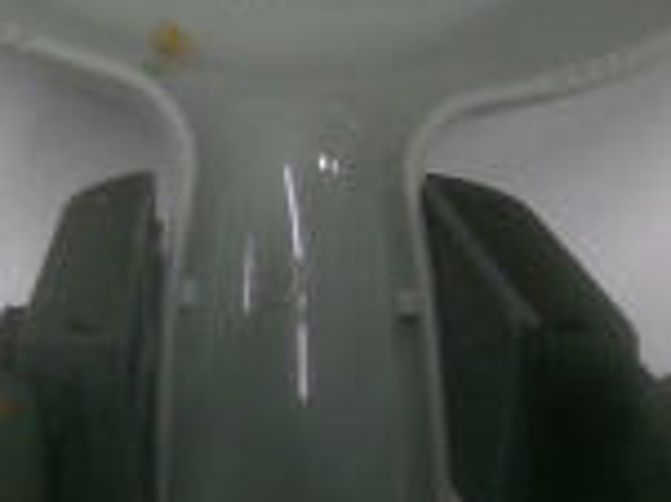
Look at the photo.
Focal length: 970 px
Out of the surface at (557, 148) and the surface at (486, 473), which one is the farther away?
surface at (557, 148)

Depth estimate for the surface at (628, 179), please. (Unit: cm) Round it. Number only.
15

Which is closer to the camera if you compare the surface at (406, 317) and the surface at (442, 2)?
surface at (406, 317)

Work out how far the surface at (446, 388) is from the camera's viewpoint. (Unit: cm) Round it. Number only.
9

